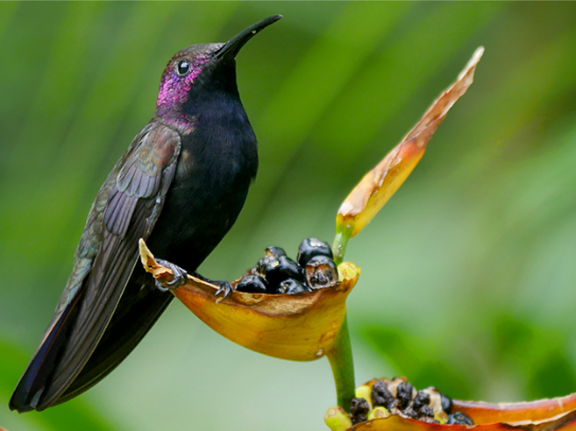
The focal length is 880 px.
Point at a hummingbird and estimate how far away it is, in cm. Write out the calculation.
Location: (158, 211)
Opposite edges: (39, 410), (277, 15)
Span in pixels = sqrt((277 - 39)**2 + (410 - 15)**2) = 461 px
Real span ~ 12.1 cm
Depth = focal length * real span / span in pixels = 880 * 12.1 / 461 = 23.1 cm
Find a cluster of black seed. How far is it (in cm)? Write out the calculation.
Location: (405, 403)
Opposite edges: (352, 399), (472, 420)
Span in pixels = sqrt((472 - 352)**2 + (420 - 399)**2) = 122 px
Real span ~ 2.8 cm
Depth = focal length * real span / span in pixels = 880 * 2.8 / 122 = 20.2 cm
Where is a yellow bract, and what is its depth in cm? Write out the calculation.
Location: (267, 313)
Opposite edges: (148, 271), (339, 326)
Span in pixels = sqrt((339 - 148)**2 + (326 - 271)**2) = 199 px
Real span ~ 4.1 cm
Depth = focal length * real span / span in pixels = 880 * 4.1 / 199 = 18.1 cm
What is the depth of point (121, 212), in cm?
22.8
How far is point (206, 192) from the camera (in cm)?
22.8
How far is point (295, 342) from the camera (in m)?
0.185
